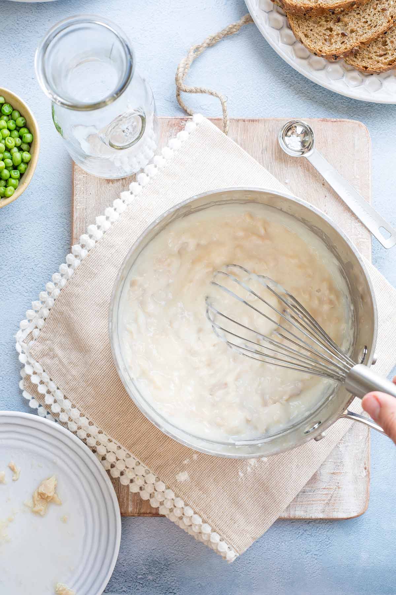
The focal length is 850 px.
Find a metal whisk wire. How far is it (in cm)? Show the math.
Position in the image: (274, 350)
Endpoints: (212, 284), (346, 374)
Size in pixels = sqrt((346 - 212)^2 + (374 - 284)^2) = 161 px
Actual size ≈ 12.0 cm
Distance = focal length * actual size / size in pixels = 850 * 12.0 / 161 = 63.4 cm
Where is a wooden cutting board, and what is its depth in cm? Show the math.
Position in the image: (309, 185)
Endpoints: (253, 120), (321, 516)
Size in pixels = sqrt((321 - 253)^2 + (516 - 120)^2) = 402 px
Actual size ≈ 32.5 cm
Distance = focal length * actual size / size in pixels = 850 * 32.5 / 402 = 68.7 cm
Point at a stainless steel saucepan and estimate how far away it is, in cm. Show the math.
Position in the image: (358, 339)
Endpoints: (249, 456), (278, 192)
Size in pixels = sqrt((278 - 249)^2 + (456 - 192)^2) = 266 px
Actual size ≈ 18.7 cm
Distance = focal length * actual size / size in pixels = 850 * 18.7 / 266 = 59.8 cm
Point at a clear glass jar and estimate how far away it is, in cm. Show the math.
Position in the image: (98, 96)
Endpoints: (67, 18), (129, 174)
Size in pixels = sqrt((129 - 67)^2 + (174 - 18)^2) = 168 px
Actual size ≈ 12.7 cm
Distance = focal length * actual size / size in pixels = 850 * 12.7 / 168 = 64.3 cm
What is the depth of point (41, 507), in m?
0.670
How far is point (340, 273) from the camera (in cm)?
62.1
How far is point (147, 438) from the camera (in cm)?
65.6
